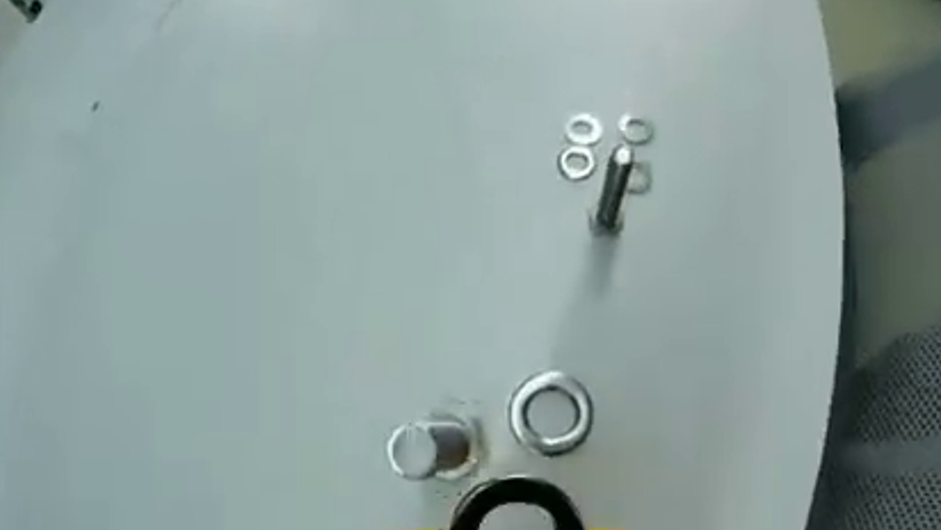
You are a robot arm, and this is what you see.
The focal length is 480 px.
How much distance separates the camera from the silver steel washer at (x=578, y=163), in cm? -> Depth: 23.5 centimeters.
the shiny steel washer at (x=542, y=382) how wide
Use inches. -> 1.4 inches, roughly.
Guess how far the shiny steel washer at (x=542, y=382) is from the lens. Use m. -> It's roughly 0.211 meters from the lens.
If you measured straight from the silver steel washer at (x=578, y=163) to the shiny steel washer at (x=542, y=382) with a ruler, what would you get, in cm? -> Straight line: 11.2 centimeters.
